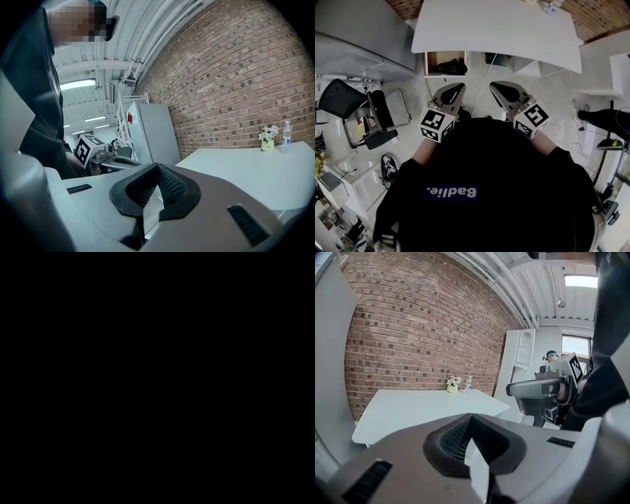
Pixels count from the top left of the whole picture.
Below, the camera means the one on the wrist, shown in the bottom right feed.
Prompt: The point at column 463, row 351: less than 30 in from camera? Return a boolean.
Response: False

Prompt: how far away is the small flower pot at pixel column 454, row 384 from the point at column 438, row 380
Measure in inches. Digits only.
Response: 7.6

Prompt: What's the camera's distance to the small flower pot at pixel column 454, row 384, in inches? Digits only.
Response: 35.8

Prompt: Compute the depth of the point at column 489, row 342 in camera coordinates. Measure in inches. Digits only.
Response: 52.0

